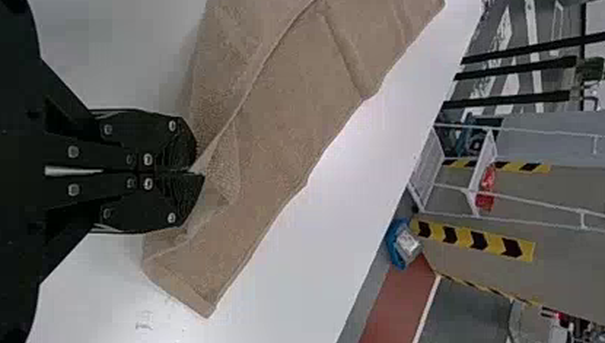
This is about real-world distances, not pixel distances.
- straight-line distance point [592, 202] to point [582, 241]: 0.28 m
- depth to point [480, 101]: 2.16 m
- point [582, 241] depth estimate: 1.74 m
